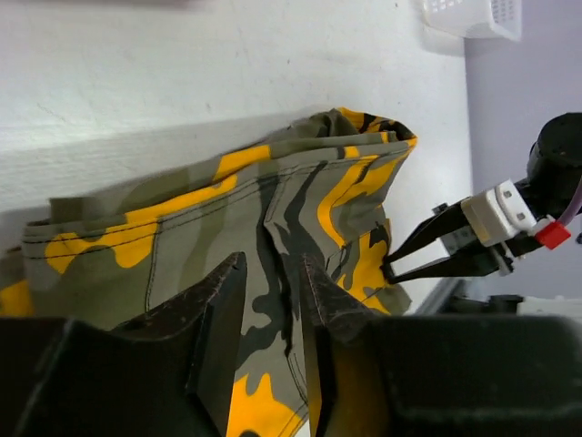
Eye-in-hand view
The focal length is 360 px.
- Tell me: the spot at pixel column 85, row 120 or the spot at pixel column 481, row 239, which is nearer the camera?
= spot at pixel column 85, row 120
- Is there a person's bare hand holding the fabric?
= No, there isn't.
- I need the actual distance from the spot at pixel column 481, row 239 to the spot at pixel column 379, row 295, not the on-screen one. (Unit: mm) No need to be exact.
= 118
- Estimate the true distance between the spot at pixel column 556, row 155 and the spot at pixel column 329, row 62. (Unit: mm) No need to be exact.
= 233
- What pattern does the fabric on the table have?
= It has a camouflage pattern of grey-green, black and yellow-orange patches.
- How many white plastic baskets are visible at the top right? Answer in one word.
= One
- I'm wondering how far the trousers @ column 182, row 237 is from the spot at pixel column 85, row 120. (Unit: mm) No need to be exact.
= 87
